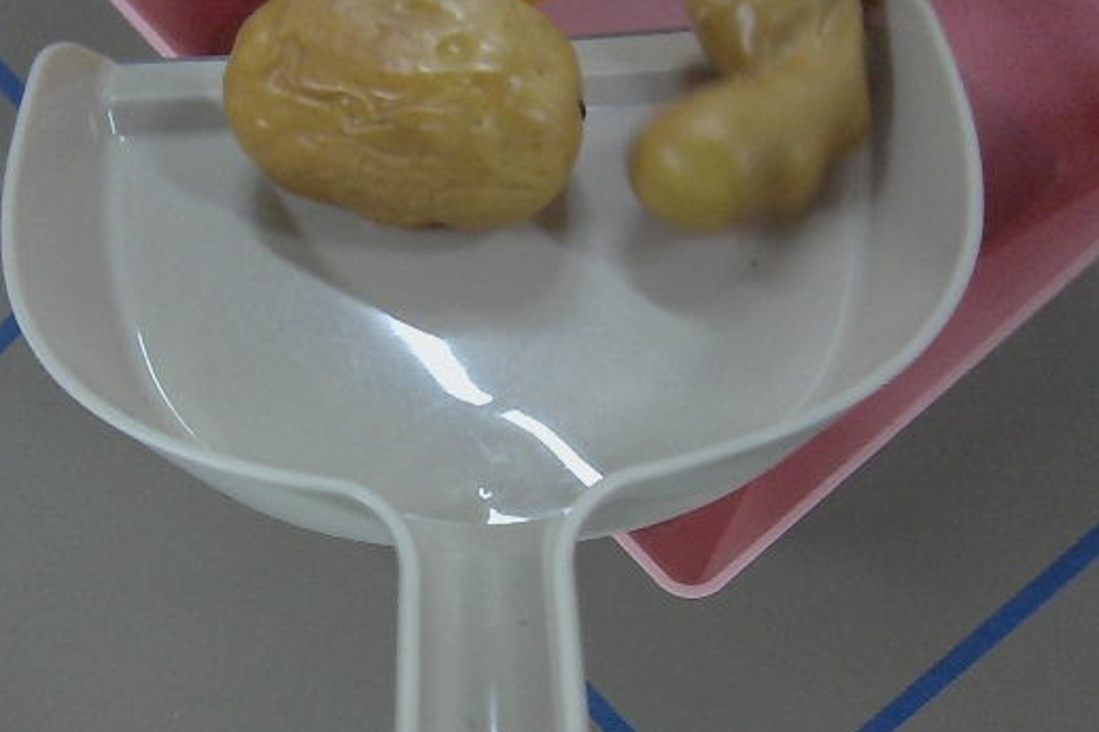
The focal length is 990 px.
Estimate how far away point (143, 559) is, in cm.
44.6
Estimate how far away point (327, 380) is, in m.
0.234
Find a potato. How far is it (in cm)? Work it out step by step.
Position in the image: (406, 102)
Opposite edges: (225, 105), (580, 105)
Size in the image = 580 - 225 = 355 px
Real size: about 7.8 cm
Distance = focal length * real size / size in the image = 990 * 7.8 / 355 = 21.8 cm
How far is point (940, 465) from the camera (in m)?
0.396
